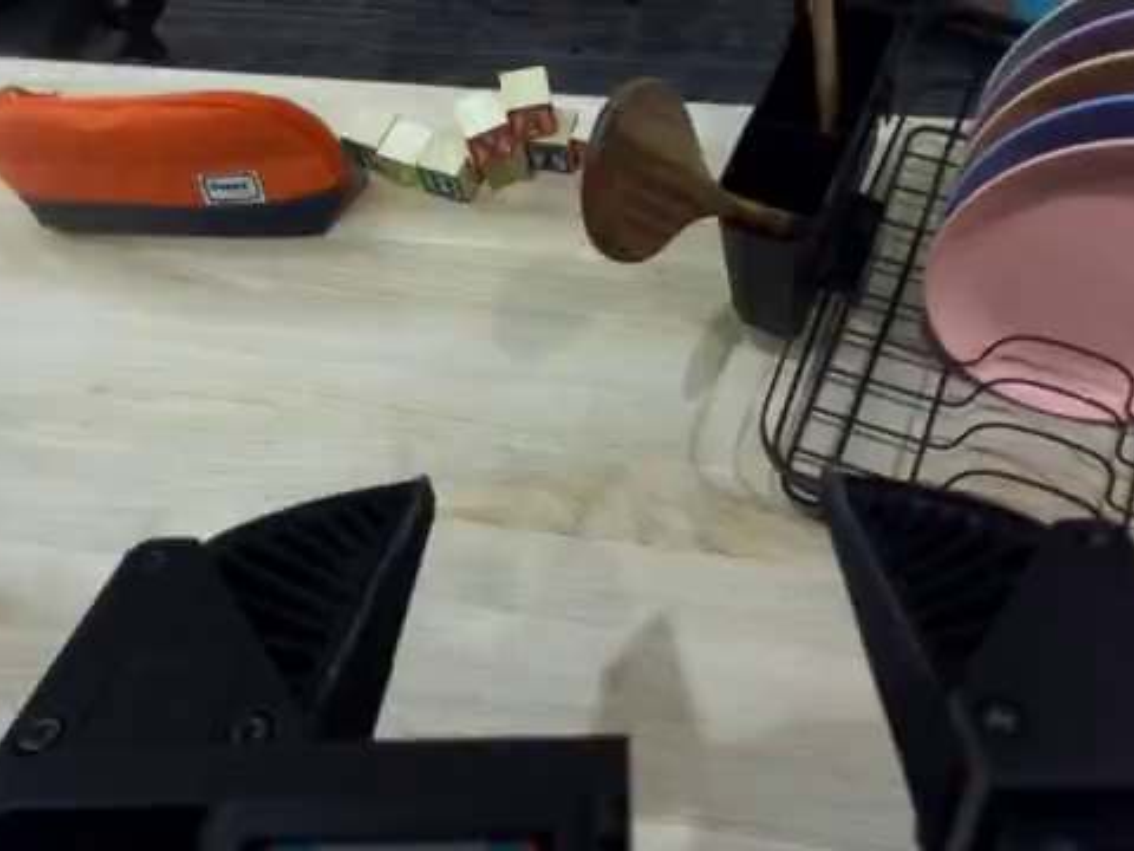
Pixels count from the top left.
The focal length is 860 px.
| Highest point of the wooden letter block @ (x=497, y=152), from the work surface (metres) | 0.059 |
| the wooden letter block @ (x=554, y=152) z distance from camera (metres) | 0.569 |
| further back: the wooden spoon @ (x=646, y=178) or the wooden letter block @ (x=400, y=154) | wooden letter block |
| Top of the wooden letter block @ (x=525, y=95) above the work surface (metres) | 0.059 |
